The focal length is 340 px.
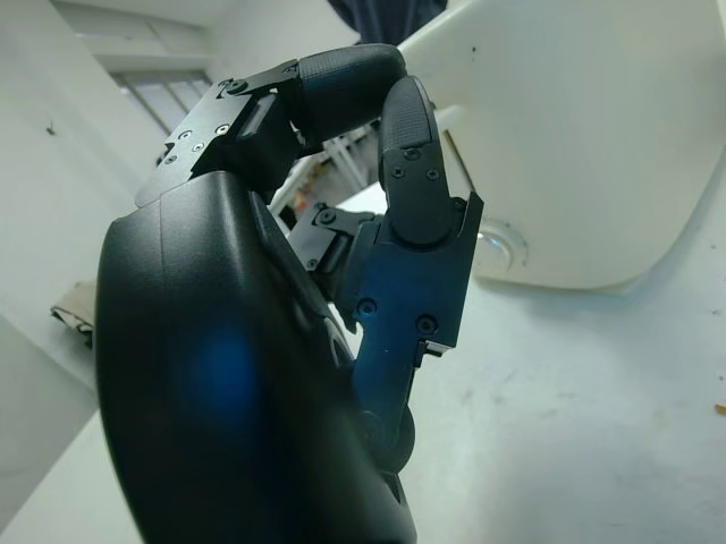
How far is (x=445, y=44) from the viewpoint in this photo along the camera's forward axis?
13.8cm

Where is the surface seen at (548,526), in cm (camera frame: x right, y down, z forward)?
(6.9, 9.4, 11.8)

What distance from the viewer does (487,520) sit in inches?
5.15

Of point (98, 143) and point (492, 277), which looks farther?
point (98, 143)

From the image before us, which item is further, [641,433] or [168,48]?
[168,48]

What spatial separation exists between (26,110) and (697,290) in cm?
274.9

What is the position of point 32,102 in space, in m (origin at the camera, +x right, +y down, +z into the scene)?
(-1.847, -0.922, 1.876)

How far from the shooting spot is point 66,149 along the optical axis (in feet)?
6.38

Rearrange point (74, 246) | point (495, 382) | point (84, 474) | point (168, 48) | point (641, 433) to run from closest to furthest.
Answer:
1. point (641, 433)
2. point (495, 382)
3. point (84, 474)
4. point (74, 246)
5. point (168, 48)

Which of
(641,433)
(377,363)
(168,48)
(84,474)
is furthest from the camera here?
(168,48)

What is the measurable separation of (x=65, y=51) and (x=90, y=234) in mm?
1338

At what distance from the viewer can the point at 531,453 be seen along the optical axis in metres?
0.14

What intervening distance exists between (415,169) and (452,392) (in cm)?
14.3

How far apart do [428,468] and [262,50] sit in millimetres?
4083

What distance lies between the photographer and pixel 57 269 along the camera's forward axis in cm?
165.3

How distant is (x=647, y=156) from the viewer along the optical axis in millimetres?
144

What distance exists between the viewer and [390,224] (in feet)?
0.26

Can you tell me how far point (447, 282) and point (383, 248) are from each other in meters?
0.02

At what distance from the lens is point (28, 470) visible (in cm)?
126.5

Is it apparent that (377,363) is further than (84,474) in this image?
No

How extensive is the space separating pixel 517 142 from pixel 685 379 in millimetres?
115

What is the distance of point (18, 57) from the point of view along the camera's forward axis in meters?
1.89

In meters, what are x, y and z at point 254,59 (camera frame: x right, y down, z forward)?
(-1.038, -2.120, 3.492)
